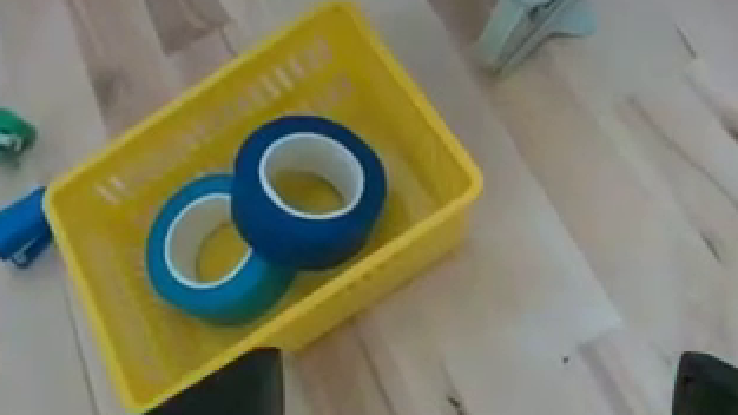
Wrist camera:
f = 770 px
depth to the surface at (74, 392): 35 centimetres
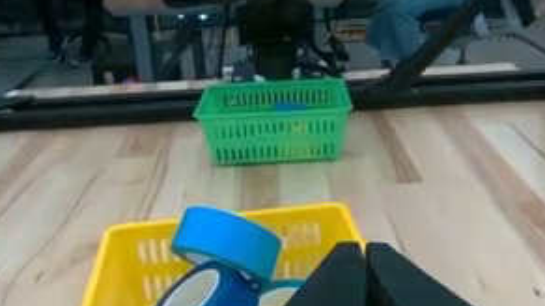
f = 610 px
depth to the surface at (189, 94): 79 centimetres
